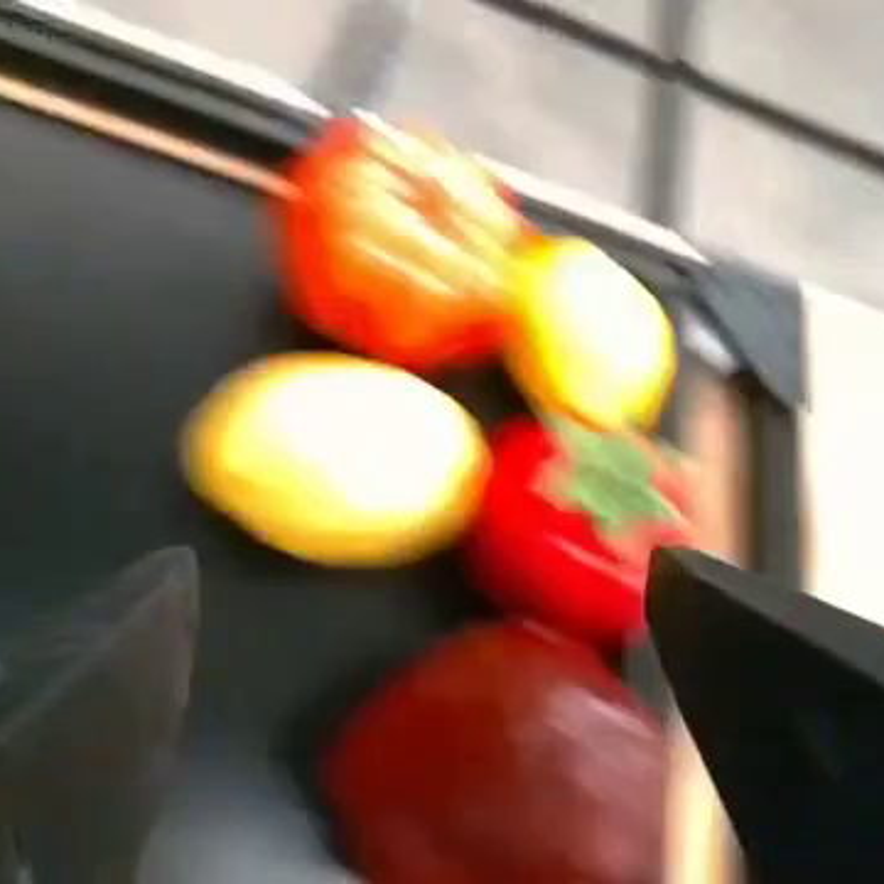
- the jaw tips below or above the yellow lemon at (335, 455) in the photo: below
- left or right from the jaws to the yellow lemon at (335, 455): left
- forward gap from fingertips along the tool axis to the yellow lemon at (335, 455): 11 centimeters
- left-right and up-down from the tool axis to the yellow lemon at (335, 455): left by 2 centimeters, then down by 3 centimeters
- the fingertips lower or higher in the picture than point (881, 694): higher
